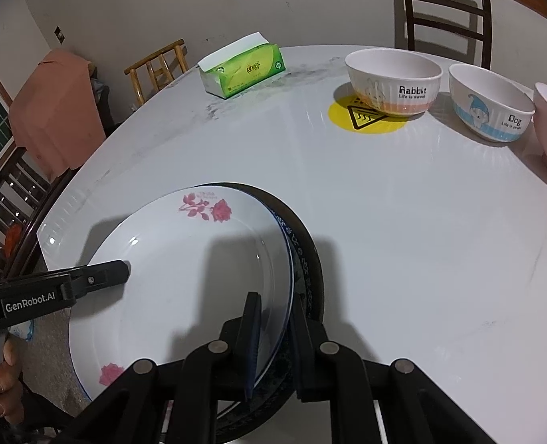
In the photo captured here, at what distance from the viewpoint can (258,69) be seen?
1.206ft

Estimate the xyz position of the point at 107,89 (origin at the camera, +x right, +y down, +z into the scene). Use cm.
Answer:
(-154.0, -126.1, 165.4)

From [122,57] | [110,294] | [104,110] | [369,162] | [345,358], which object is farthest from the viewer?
[104,110]

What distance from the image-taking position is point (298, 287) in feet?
0.393

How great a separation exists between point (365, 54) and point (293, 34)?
0.945 meters

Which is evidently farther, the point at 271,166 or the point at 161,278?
the point at 271,166

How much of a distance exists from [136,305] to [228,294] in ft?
0.249

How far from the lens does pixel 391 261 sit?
152 millimetres

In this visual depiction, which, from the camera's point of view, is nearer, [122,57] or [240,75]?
[240,75]

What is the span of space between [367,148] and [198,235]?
175 mm

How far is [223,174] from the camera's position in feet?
0.830

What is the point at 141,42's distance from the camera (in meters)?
1.156

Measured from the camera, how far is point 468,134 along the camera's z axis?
0.656 ft

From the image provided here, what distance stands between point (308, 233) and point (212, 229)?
2.88 inches

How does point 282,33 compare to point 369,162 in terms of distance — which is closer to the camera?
point 369,162

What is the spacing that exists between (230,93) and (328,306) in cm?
37.0

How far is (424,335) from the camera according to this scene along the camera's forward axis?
11.8 centimetres

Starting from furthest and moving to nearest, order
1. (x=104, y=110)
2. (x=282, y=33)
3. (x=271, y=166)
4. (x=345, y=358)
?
(x=104, y=110), (x=282, y=33), (x=271, y=166), (x=345, y=358)

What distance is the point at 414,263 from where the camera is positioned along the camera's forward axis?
146mm

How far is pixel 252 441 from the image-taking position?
104mm

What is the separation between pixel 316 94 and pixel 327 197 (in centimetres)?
19.9

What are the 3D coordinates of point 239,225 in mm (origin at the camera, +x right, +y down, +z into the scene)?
(-23, 3, 165)

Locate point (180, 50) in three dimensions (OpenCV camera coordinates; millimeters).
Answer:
(-520, -982, 1072)
